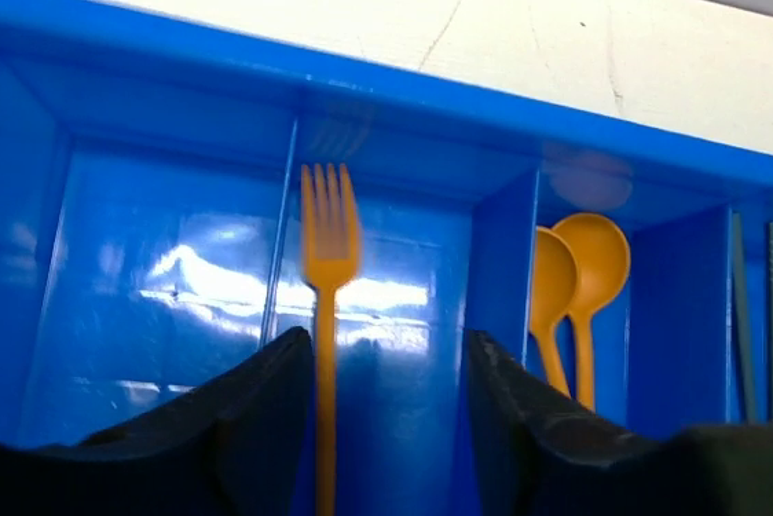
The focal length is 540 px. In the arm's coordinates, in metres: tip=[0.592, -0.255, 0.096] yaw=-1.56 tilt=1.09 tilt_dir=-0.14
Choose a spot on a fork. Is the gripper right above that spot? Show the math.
Fork: pixel (329, 216)
Going straight down, the gripper lands at: (343, 353)
Error right in the image: about -0.008 m
Error up in the image: about 0.053 m
Image right, in the arm's axes = (cos(yaw), sin(yaw)) = (cos(-1.56), sin(-1.56)) = (0.011, -1.000)
Image up, in the arm's axes = (-sin(yaw), cos(yaw)) = (1.000, 0.011)
Move = error right * image right + error up * image up = -0.008 * (0.011, -1.000) + 0.053 * (1.000, 0.011) = (0.053, 0.009) m
Goal = tip + move = (0.592, -0.255) + (0.053, 0.009) = (0.645, -0.246) m
Length of the move = sqrt(0.053^2 + 0.009^2) = 0.054 m
Lined up (within 0.02 m)? 0.054 >= 0.02, so no
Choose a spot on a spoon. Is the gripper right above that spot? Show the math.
Spoon: pixel (592, 237)
Going straight down, the gripper lands at: (343, 353)
Error right in the image: about 0.103 m
Error up in the image: about 0.050 m
Image right, in the arm's axes = (cos(yaw), sin(yaw)) = (cos(-1.56), sin(-1.56)) = (0.011, -1.000)
Image up, in the arm's axes = (-sin(yaw), cos(yaw)) = (1.000, 0.011)
Move = error right * image right + error up * image up = 0.103 * (0.011, -1.000) + 0.050 * (1.000, 0.011) = (0.051, -0.102) m
Goal = tip + move = (0.592, -0.255) + (0.051, -0.102) = (0.643, -0.357) m
Length of the move = sqrt(0.051^2 + (-0.102)^2) = 0.114 m
Lined up (within 0.02 m)? 0.114 >= 0.02, so no
